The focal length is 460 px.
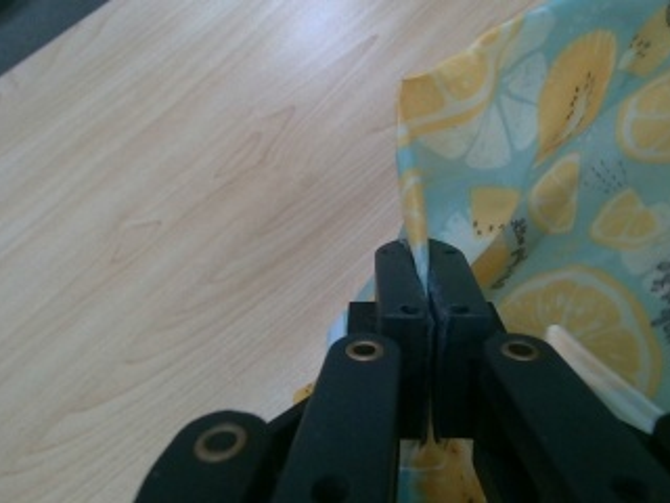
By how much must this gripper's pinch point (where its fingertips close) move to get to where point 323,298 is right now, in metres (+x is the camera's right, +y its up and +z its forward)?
(-0.023, -0.015, 0.102)

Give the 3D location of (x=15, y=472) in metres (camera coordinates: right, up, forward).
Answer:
(-0.140, -0.097, 0.209)

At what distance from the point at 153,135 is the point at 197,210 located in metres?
0.07

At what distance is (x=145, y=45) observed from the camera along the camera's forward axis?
1.033 ft

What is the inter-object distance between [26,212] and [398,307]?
26.9cm

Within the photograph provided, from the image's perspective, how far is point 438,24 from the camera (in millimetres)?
275

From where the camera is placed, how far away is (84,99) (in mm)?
303

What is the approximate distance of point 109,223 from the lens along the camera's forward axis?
25.7 centimetres

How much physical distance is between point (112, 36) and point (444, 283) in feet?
1.09

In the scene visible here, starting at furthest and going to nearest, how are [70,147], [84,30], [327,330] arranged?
[84,30], [70,147], [327,330]

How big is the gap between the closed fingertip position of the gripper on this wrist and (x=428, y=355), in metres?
0.03

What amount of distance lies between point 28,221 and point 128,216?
62mm

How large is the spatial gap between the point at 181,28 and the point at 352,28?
12.0 cm

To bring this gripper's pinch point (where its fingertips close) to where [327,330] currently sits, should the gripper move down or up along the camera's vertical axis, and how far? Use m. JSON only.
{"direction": "down", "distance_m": 0.028}

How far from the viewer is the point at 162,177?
0.867 feet

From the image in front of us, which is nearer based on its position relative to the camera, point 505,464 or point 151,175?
point 505,464

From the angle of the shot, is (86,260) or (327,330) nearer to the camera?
(327,330)

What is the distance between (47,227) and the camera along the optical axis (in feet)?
0.87

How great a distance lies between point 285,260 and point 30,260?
14.3 cm

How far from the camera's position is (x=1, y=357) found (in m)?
0.23

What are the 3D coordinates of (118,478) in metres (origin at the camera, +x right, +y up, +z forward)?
(-0.092, -0.097, 0.199)

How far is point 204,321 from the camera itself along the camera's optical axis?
22.2 cm

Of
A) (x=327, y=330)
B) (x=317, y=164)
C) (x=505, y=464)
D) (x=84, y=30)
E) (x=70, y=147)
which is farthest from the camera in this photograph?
(x=84, y=30)

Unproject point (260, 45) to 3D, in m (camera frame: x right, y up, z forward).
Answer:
(-0.047, 0.132, 0.295)

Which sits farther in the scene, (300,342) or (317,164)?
(317,164)

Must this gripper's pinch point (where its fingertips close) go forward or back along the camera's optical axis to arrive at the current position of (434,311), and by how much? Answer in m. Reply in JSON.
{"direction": "back", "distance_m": 0.029}

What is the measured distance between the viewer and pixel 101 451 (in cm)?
20.5
